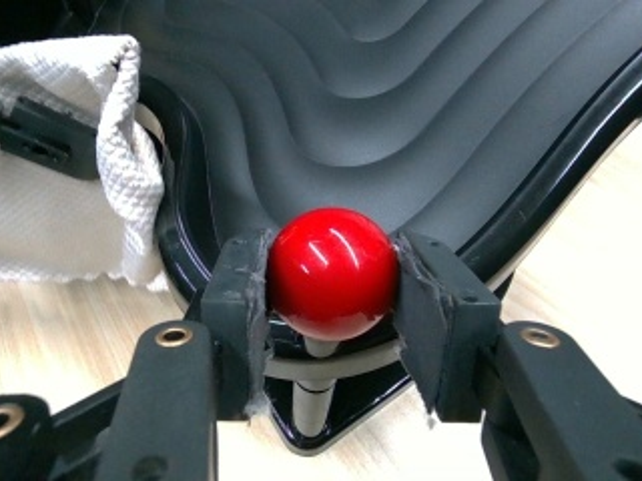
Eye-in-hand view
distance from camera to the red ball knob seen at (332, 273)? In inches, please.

I'd say 3.5 inches.

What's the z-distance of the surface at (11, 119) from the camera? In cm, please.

The camera is 15.0 centimeters from the surface at (11, 119).

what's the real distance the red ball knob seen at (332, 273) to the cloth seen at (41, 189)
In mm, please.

Just about 154 millimeters.

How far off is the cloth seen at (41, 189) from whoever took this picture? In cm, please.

The cloth seen at (41, 189) sits about 17.9 centimeters away.

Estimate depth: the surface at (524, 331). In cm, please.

I'd estimate 7.2 centimeters.

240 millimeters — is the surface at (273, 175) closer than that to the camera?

yes

